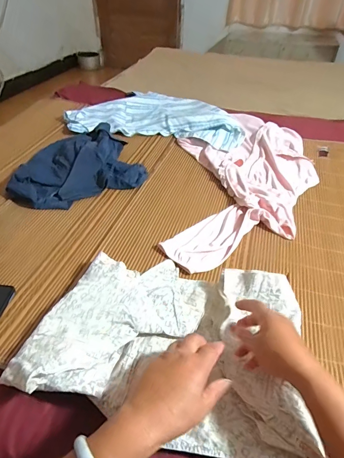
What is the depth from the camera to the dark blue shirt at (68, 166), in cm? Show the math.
Edges: (16, 202), (139, 164)
True size parallel to the image plane ≈ 35.4 cm
Size in the image = √((139 - 16)² + (202 - 164)²) = 129 px
Focal length ≈ 320 px
Depth = focal length × true size / size in the image = 320 × 35.4 / 129 = 87.8 cm
